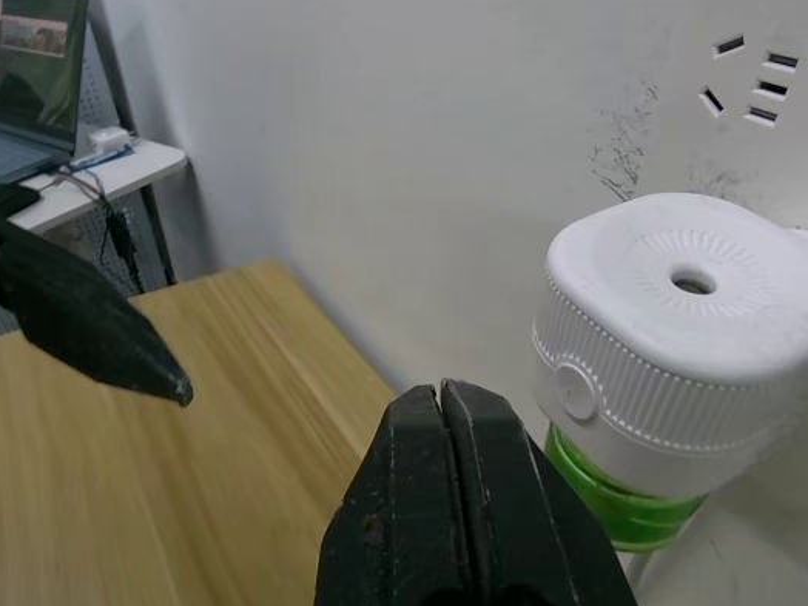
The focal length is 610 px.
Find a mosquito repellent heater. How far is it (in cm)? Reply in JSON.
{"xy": [694, 321], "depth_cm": 11.4}
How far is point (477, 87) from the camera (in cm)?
28.6
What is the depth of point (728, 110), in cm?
15.8
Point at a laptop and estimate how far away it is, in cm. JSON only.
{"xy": [40, 13], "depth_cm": 92.9}
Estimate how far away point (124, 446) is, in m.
0.422
